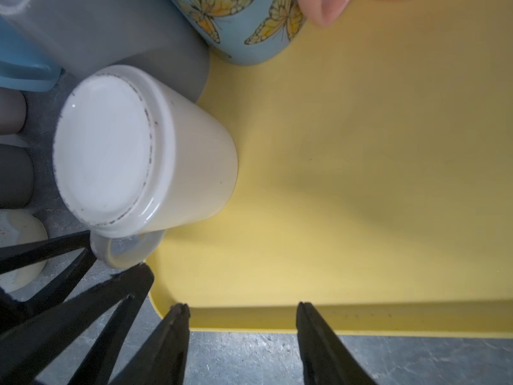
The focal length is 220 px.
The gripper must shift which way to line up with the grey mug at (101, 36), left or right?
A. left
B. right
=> A.
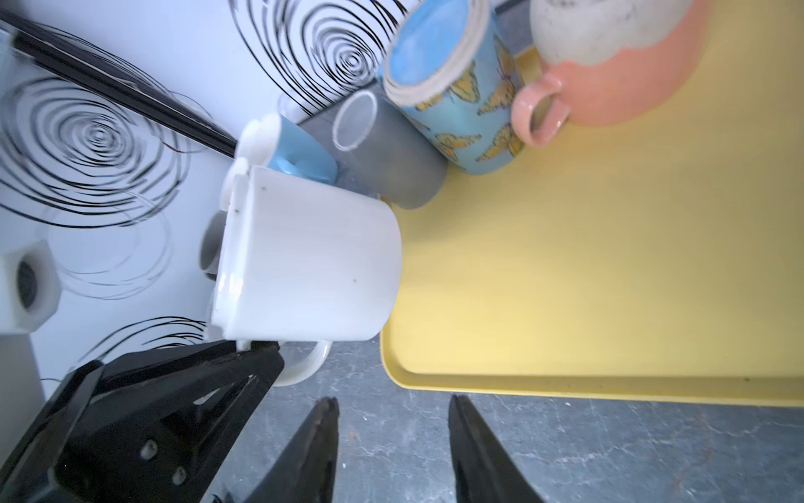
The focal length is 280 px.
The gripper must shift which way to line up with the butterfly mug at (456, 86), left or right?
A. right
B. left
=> A.
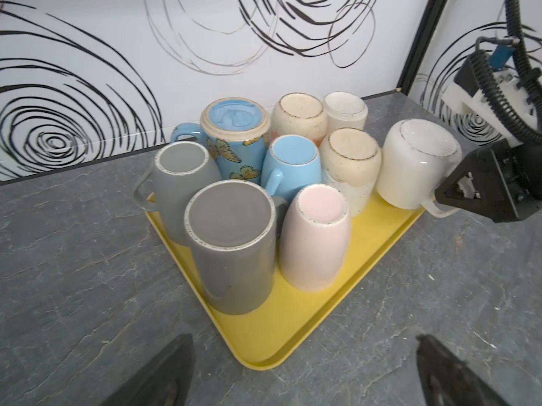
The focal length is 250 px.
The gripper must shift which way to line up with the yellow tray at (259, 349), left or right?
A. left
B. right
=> A.
